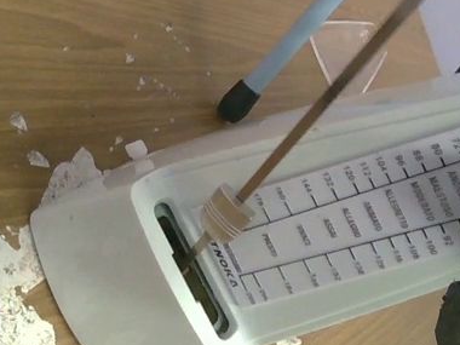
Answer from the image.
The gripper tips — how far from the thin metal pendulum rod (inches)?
3.3
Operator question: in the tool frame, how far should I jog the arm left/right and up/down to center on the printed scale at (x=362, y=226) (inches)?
2.0 right; 0.9 down
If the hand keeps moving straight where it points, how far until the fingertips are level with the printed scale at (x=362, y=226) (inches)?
2.4
